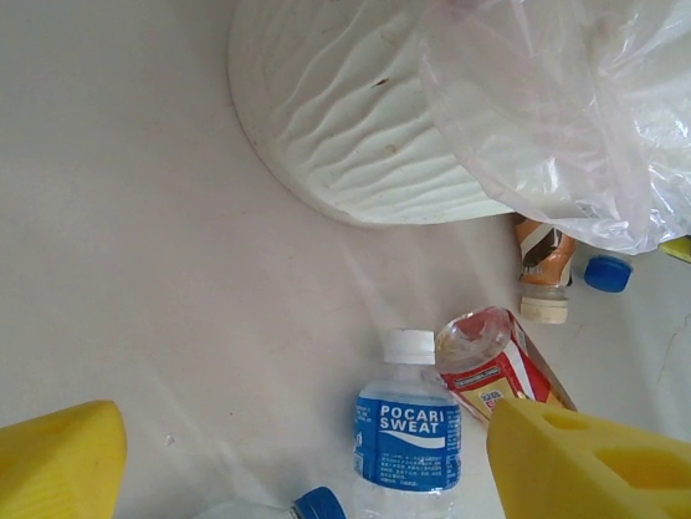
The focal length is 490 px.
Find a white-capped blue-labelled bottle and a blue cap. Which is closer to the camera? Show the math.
White-capped blue-labelled bottle: pixel (409, 415), depth ≈ 27.4 cm
Blue cap: pixel (608, 274), depth ≈ 39.3 cm
Depths: 27.4 < 39.3
Answer: white-capped blue-labelled bottle
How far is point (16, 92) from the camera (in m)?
0.273
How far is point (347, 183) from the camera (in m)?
0.265
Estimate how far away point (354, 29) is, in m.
0.175
